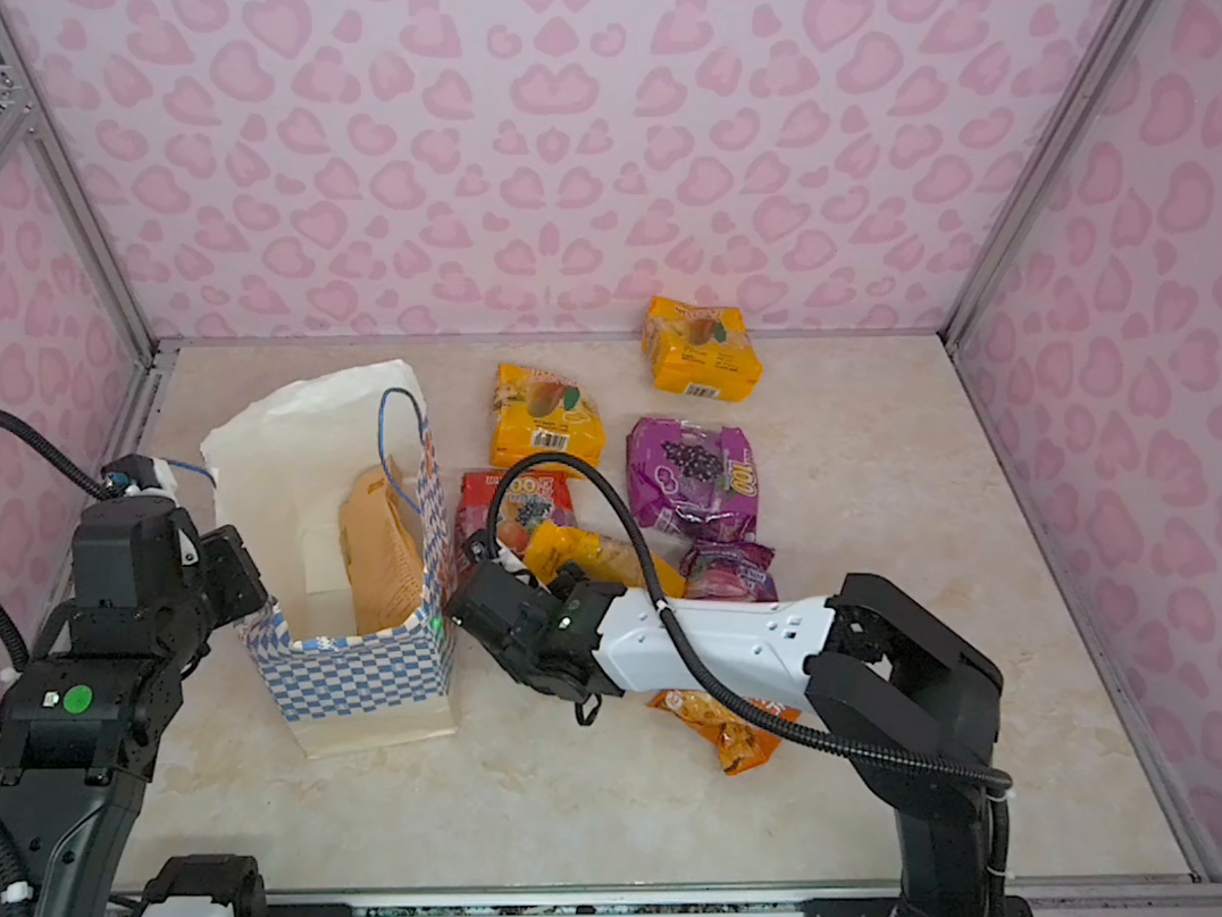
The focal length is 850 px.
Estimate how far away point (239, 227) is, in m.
1.11
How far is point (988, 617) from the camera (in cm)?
96.0
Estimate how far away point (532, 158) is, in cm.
104.6
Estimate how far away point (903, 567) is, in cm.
100.7
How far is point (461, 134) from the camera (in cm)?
101.9
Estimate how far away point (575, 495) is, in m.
1.06
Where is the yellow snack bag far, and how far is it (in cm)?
(691, 348), 110.7 cm
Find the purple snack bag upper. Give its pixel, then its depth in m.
(693, 481), 0.999 m
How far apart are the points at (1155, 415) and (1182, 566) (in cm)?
16.0
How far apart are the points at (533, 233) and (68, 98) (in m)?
0.57
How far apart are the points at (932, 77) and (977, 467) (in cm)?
48.4
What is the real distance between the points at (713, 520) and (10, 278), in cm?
84.3
